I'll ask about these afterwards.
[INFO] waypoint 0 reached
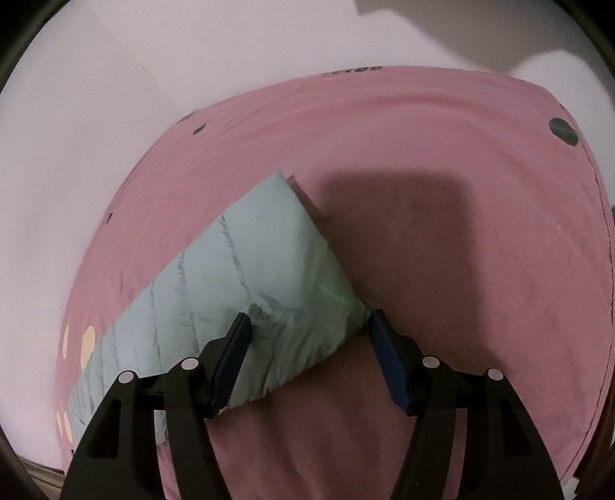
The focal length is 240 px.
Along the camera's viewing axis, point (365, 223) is 6.0 inches out.
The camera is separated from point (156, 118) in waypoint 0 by 23.8 inches.
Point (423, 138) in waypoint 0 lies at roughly 6.6 inches from the camera.
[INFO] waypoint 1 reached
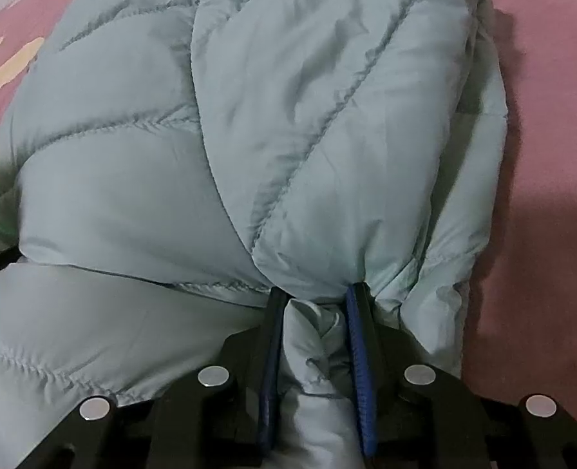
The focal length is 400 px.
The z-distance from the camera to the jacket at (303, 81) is 4.3 inches.
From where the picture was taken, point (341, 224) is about 4.1 inches away.
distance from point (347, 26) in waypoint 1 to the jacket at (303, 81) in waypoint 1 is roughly 0.9 inches
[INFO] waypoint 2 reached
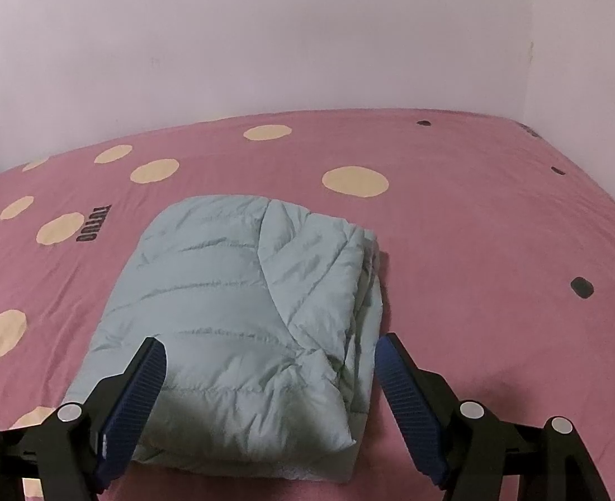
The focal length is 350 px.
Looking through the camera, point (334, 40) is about 28.9 inches away.
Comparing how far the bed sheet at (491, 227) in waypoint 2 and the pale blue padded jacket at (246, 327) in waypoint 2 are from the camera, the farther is the bed sheet.
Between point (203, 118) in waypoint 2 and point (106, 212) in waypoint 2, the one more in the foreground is point (106, 212) in waypoint 2.
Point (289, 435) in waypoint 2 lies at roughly 7.0 inches from the camera.
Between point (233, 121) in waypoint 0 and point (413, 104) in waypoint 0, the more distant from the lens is point (233, 121) in waypoint 0.
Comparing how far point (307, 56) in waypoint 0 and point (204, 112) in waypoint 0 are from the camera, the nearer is point (307, 56) in waypoint 0.
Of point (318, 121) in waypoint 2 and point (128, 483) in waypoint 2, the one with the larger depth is point (318, 121) in waypoint 2.
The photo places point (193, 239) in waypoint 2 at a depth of 12.5 inches.
